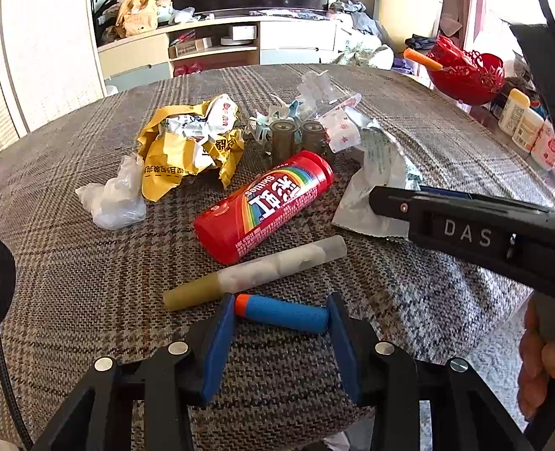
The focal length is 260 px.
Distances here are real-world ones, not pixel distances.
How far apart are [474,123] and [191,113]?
1.491 feet

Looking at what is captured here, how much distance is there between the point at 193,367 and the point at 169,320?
0.057 m

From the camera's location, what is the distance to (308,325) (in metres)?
0.108

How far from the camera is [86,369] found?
92mm

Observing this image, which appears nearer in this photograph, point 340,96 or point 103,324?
point 103,324

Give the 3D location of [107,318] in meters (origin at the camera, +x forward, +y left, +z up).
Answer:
(0.114, 0.095, -0.050)

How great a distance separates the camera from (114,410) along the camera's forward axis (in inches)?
1.80

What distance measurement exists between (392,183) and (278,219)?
0.277ft

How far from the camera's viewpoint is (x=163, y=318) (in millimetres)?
118

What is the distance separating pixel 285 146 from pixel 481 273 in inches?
6.62

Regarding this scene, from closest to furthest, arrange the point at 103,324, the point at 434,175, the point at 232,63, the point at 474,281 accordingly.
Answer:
the point at 103,324, the point at 474,281, the point at 434,175, the point at 232,63

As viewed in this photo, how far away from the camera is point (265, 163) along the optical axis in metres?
0.205

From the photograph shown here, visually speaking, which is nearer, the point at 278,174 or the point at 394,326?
the point at 394,326

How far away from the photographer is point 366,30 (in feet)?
4.348

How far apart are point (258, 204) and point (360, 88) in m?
0.339

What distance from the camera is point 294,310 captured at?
111mm

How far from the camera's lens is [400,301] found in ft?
0.415

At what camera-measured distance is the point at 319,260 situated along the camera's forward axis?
139 mm

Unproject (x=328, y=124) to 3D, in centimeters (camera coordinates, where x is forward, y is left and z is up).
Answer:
(17.0, -3.5, 7.2)

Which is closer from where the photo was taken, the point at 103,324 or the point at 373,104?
the point at 103,324

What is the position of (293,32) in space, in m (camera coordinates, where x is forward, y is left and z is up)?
(1.162, -0.082, 1.093)

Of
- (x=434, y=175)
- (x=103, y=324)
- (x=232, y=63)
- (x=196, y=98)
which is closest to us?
(x=103, y=324)

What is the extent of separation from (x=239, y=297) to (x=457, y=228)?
97mm
